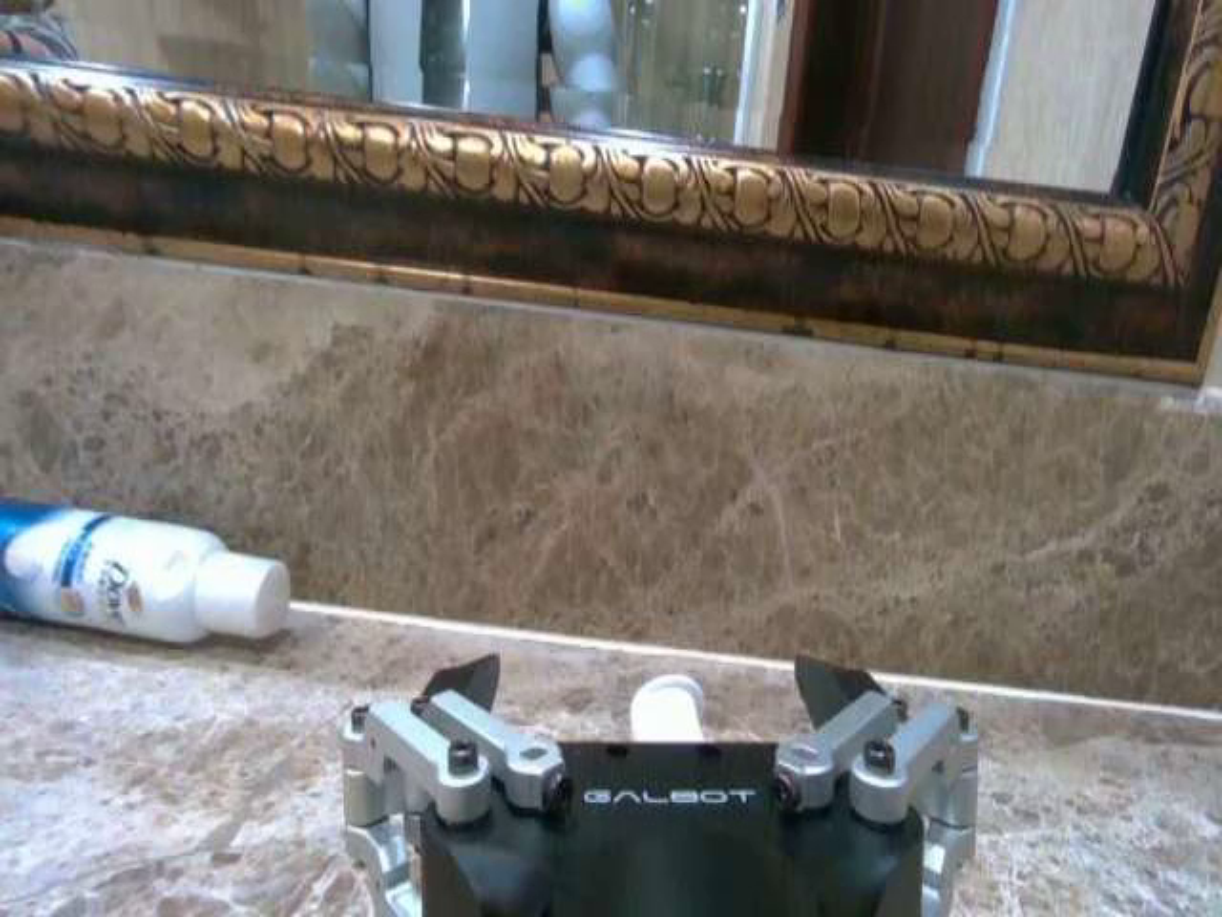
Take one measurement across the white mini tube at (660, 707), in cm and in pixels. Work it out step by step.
Actual size ≈ 2.5 cm
Edge pixels: (631, 707), (701, 707)
Apparent size = 701 - 631 = 70 px
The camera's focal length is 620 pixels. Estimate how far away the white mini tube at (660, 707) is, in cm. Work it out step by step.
Distance = focal length × actual size / apparent size = 620 × 2.5 / 70 = 22.1 cm
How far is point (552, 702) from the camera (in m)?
0.27
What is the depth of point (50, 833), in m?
0.19
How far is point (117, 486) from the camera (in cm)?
30.1
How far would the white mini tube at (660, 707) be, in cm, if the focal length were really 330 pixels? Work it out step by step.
Distance = focal length × actual size / apparent size = 330 × 2.5 / 70 = 11.8 cm
